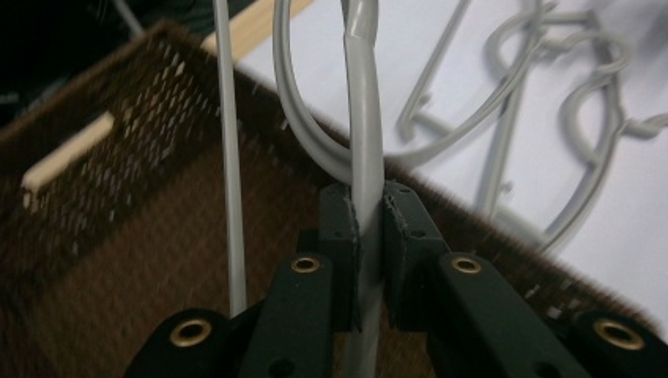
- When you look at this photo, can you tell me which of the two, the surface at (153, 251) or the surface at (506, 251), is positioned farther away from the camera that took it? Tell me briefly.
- The surface at (153, 251), by depth.
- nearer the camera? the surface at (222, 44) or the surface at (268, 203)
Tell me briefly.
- The surface at (222, 44) is in front.
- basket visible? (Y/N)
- Y
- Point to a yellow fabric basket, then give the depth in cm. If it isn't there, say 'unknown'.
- unknown
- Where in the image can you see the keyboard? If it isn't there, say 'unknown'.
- unknown
